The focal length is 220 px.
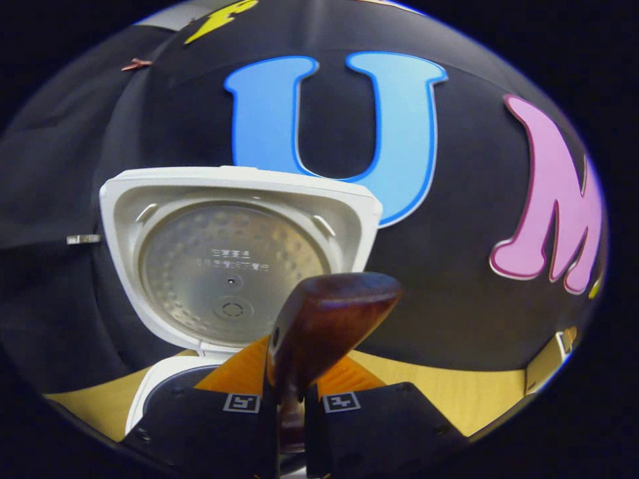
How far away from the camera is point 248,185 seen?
0.123m

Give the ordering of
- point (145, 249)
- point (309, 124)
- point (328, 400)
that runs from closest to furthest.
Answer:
point (328, 400), point (145, 249), point (309, 124)

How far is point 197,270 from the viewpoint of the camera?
6.07 inches

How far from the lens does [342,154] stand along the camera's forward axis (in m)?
0.236

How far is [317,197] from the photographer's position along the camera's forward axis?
140 mm

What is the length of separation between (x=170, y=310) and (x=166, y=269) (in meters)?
0.062

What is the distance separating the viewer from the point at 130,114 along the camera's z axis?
183mm

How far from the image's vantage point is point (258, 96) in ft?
0.688

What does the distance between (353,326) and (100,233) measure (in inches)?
22.23

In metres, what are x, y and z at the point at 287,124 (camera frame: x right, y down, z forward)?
(-0.033, -0.162, 0.229)

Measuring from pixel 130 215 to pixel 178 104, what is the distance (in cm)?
22.0

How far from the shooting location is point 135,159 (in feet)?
0.731

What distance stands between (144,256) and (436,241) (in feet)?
1.022

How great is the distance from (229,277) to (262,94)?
0.253m

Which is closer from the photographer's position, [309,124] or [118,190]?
[118,190]

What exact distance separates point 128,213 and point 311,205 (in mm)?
140

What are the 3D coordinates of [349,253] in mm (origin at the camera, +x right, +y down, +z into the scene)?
(25, 12, 175)

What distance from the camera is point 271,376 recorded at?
77 mm

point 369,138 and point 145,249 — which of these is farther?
point 369,138

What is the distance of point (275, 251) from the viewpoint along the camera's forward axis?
6.34 inches

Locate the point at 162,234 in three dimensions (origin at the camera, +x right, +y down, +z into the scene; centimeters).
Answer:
(-11.9, -0.5, 13.2)

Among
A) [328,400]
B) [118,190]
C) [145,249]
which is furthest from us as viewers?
[145,249]

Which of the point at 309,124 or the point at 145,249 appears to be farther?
the point at 309,124
